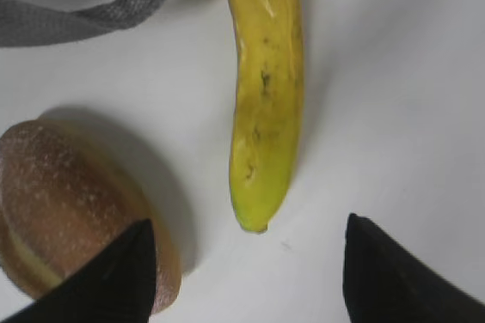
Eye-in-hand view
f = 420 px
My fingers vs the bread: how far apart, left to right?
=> left by 0.083 meters
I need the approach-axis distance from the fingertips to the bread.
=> 0.062 meters
